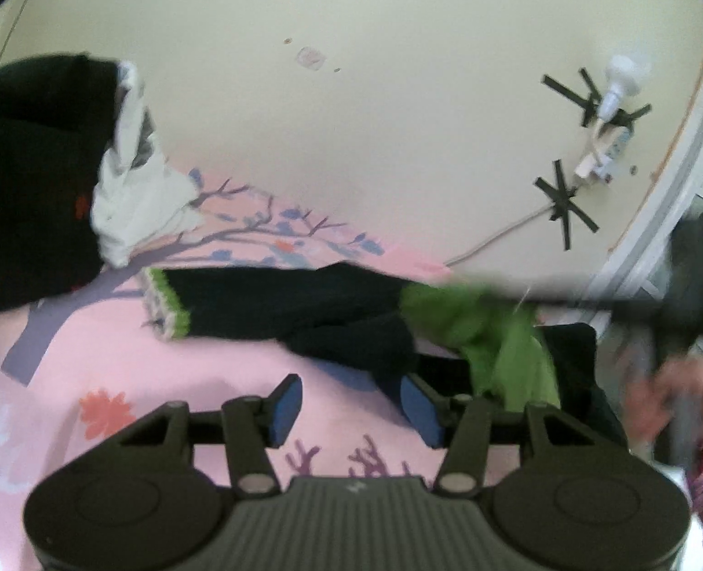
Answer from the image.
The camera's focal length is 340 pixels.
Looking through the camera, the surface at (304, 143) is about 0.424 m away.
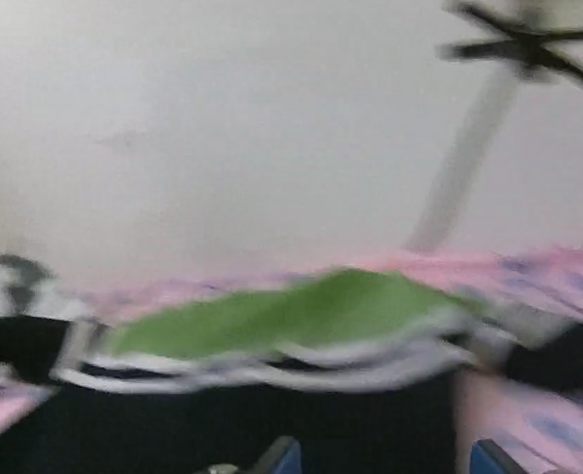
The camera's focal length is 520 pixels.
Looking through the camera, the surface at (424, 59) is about 0.555 m away.
